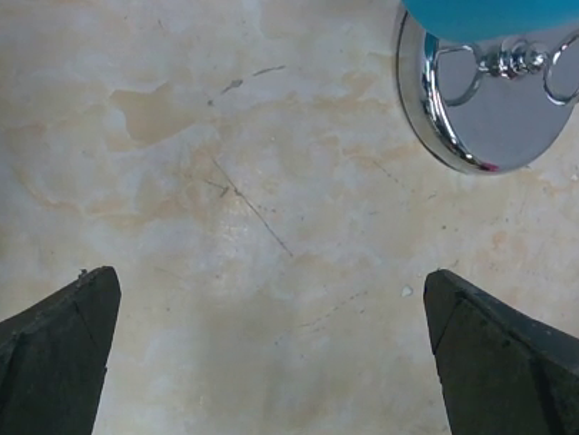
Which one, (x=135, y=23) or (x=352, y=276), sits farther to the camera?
(x=352, y=276)

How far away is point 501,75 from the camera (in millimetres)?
344

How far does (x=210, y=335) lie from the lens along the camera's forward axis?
31.0 centimetres

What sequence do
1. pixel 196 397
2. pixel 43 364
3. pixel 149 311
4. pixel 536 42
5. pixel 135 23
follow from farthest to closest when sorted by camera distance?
pixel 536 42 → pixel 196 397 → pixel 149 311 → pixel 135 23 → pixel 43 364

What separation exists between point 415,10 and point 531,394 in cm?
19.3

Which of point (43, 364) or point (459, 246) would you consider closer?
point (43, 364)

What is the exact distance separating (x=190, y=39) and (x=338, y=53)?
0.087m

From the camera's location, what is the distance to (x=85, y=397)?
12.2 centimetres

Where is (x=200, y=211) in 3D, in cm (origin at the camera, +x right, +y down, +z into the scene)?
(-4.7, -0.3, 29.4)

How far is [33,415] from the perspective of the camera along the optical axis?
96 mm

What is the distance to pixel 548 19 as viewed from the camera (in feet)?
0.683

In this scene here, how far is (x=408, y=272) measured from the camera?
367 millimetres

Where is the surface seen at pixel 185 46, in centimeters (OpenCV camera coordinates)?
(-5.2, -8.5, 27.5)

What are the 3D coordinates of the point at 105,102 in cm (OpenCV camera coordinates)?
(-8.8, -5.5, 26.3)

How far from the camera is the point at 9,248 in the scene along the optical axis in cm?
25.4

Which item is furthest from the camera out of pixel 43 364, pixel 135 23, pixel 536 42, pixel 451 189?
pixel 451 189

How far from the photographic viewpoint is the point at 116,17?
0.258 m

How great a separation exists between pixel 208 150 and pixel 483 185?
0.656 ft

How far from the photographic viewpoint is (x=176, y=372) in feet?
0.996

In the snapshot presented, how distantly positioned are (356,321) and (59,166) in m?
0.200

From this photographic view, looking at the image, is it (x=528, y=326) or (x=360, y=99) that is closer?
(x=528, y=326)

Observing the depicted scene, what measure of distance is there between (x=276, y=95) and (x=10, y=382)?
9.36 inches

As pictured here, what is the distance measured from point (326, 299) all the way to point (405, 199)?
81 mm
